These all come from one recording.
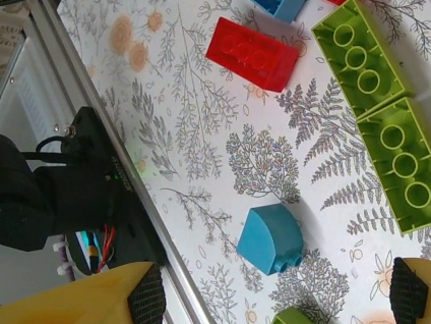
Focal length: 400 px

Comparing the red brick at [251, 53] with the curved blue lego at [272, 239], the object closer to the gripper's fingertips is the curved blue lego.
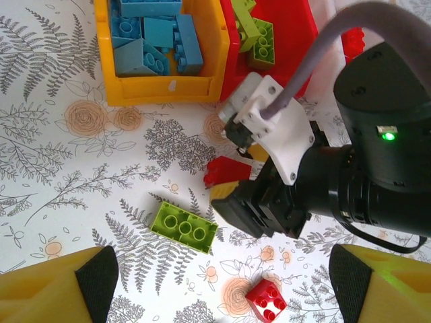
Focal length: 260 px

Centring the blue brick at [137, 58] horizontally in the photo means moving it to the right.
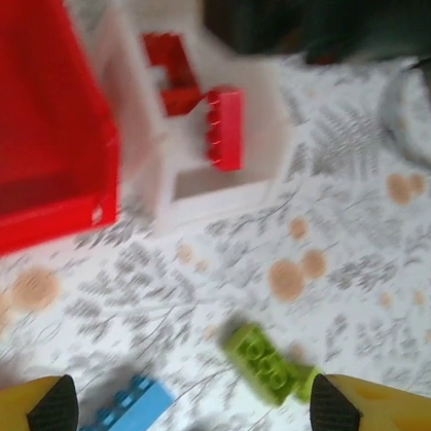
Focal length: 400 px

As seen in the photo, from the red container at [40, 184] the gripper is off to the right.
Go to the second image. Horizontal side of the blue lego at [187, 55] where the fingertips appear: right
